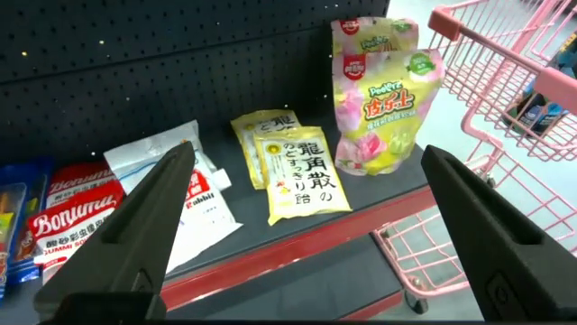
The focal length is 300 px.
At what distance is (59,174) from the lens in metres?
0.517

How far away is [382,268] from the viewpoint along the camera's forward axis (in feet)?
2.697

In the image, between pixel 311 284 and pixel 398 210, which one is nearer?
pixel 398 210

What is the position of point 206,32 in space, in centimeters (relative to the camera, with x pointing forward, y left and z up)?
(48.1, 13.3, 22.3)

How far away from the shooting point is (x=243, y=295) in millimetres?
767

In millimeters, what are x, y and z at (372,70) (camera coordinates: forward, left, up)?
(434, -125, 144)

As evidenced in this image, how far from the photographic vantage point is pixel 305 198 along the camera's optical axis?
18.32 inches

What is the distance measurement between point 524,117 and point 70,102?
708mm

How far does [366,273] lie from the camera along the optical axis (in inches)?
32.02

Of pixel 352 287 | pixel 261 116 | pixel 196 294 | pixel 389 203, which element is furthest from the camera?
pixel 352 287

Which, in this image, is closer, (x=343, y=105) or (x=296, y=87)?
(x=343, y=105)

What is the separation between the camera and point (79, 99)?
1.556ft

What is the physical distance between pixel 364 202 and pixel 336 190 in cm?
5.1

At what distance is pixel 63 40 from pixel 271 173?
0.354m

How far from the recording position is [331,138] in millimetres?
574

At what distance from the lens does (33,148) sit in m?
0.496

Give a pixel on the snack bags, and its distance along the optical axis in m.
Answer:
[383,107], 0.455 m

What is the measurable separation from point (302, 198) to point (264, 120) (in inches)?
7.94
